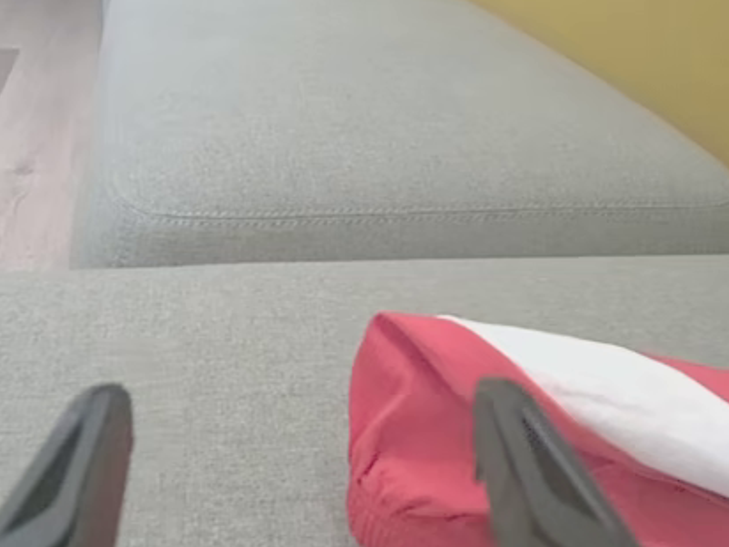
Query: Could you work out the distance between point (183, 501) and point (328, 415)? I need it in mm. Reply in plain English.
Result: Best guess: 71 millimeters.
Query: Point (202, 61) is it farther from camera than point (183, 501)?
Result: yes
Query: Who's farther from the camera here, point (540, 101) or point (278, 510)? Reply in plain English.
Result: Point (540, 101) is further away.
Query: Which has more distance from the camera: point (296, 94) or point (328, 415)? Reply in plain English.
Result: I think point (296, 94).
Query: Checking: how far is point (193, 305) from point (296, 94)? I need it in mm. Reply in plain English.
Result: That's roughly 395 millimeters.
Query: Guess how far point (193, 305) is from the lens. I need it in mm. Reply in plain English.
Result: 421 millimeters.
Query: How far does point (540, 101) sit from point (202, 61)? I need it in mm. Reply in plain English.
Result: My estimate is 332 millimeters.
